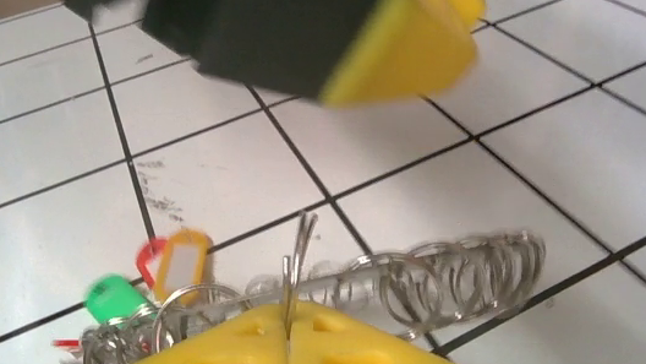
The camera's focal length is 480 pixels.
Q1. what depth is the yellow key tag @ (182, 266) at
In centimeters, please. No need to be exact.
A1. It's roughly 25 centimeters from the lens.

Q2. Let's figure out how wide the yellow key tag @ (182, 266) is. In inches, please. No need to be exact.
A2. 1 inch or so.

